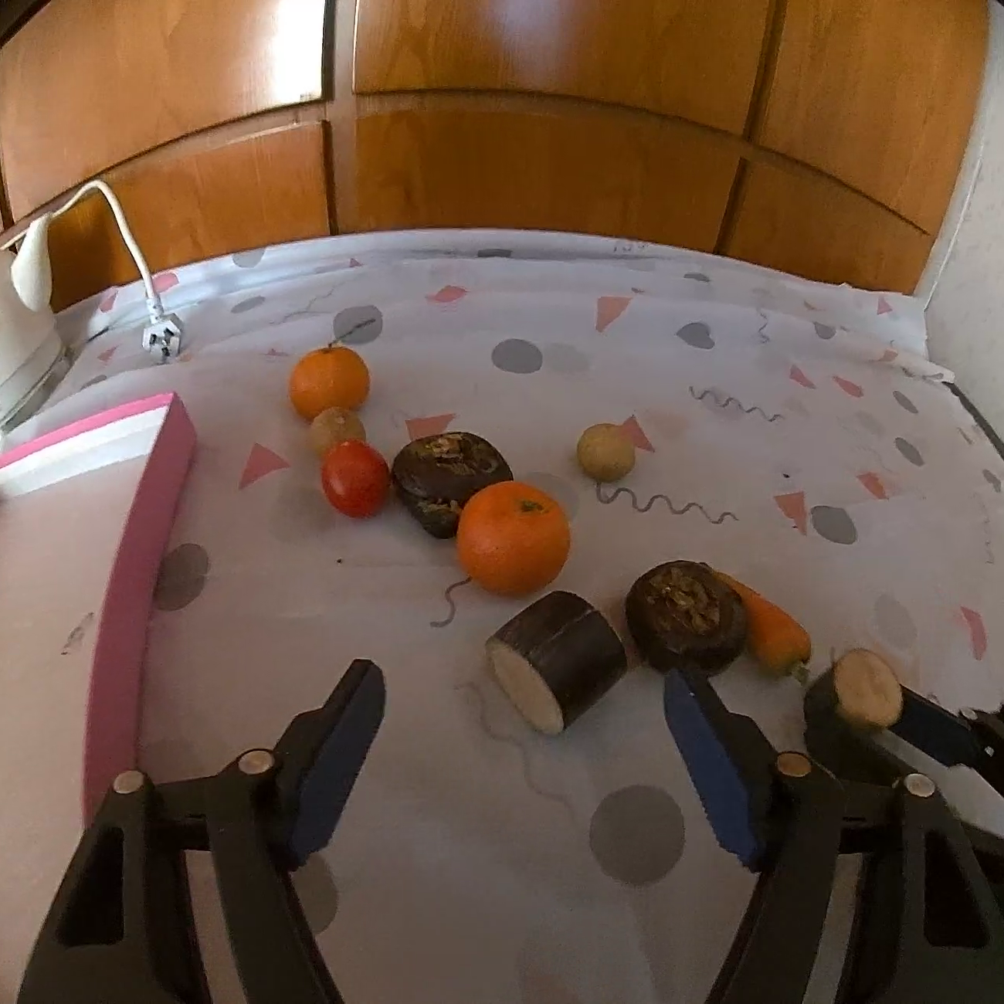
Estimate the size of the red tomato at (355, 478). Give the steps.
True span ≈ 2.9 cm
Endpoints: (355, 440), (355, 517)
Span in pixels = 517 - 440 = 77 px
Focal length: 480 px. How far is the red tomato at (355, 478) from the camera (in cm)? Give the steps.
Distance = focal length · true span / span in pixels = 480 · 2.9 / 77 = 18.1 cm
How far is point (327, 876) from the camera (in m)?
0.10
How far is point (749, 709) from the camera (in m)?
0.14
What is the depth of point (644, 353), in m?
0.28
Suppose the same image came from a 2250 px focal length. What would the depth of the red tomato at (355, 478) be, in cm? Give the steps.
Distance = focal length · true span / span in pixels = 2250 · 2.9 / 77 = 84.7 cm
